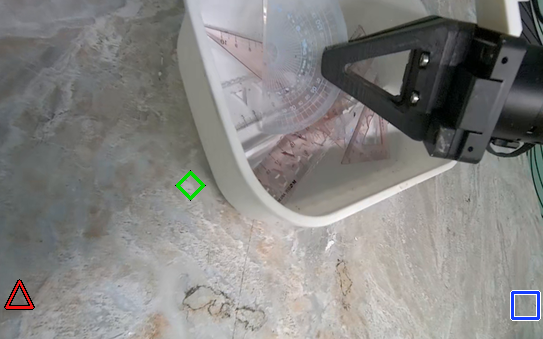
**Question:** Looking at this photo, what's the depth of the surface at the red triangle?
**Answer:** Depth: 0.163 meters.

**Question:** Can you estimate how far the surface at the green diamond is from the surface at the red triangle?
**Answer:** Approximately 0.092 meters.

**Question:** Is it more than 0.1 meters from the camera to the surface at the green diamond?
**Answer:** yes

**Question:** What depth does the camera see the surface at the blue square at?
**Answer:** The camera is 0.415 meters from the surface at the blue square.

